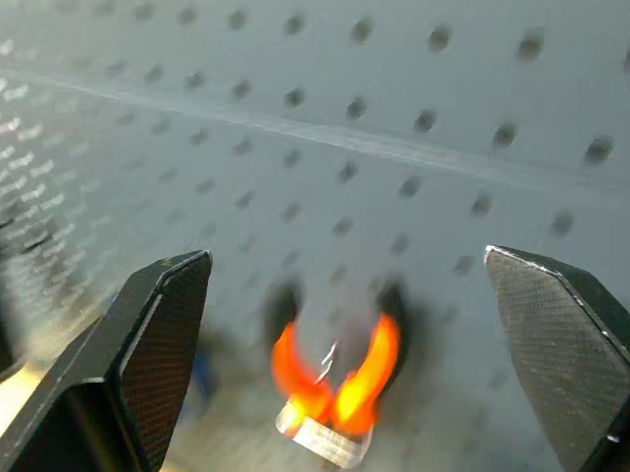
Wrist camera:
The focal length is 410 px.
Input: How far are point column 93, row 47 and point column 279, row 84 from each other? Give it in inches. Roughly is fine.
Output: Around 4 inches.
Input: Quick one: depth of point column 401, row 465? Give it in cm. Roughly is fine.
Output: Around 23 centimeters.
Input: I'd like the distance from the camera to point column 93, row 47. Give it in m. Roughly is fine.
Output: Around 0.18 meters.
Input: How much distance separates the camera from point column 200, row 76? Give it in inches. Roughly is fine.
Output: Around 6 inches.
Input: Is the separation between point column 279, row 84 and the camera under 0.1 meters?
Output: No.
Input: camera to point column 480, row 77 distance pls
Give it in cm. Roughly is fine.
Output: Around 12 centimeters.
